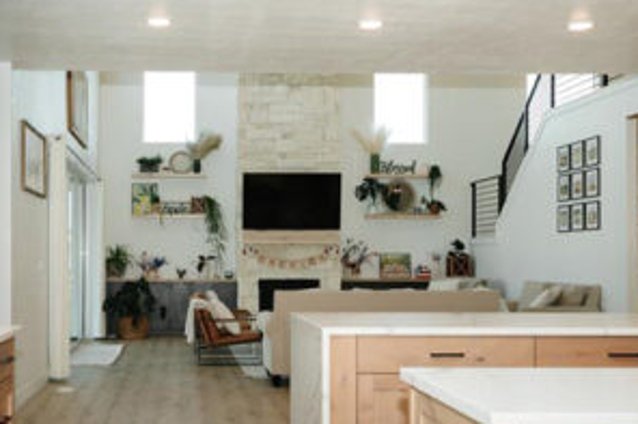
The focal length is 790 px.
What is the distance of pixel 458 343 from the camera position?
338 cm

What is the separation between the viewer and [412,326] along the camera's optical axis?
3.43 meters

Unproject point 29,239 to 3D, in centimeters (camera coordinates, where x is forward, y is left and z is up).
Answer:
(609, 233, -22)

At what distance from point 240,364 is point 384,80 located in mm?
5412

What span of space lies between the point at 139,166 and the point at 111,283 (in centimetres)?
172

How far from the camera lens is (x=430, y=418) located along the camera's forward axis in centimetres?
191

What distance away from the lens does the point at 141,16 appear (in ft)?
14.5

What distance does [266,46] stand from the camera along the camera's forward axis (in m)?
5.17

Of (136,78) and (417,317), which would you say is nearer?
(417,317)

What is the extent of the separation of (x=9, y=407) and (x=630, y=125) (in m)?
6.73

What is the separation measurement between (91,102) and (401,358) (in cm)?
798

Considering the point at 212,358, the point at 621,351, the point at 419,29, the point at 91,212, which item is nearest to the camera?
the point at 621,351

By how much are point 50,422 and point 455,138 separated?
27.0 ft

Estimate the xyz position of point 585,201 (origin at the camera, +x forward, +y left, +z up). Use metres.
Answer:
(8.77, -2.75, 0.10)

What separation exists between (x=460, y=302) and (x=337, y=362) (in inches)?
111

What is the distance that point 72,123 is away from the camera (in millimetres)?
8149

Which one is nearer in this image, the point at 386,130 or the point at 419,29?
the point at 419,29

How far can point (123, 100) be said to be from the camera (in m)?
11.2

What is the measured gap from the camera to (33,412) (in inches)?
220

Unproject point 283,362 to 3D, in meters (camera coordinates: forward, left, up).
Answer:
(6.89, 0.32, -1.32)

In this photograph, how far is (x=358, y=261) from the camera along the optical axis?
11.5 meters

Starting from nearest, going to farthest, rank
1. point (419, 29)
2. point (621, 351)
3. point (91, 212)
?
1. point (621, 351)
2. point (419, 29)
3. point (91, 212)
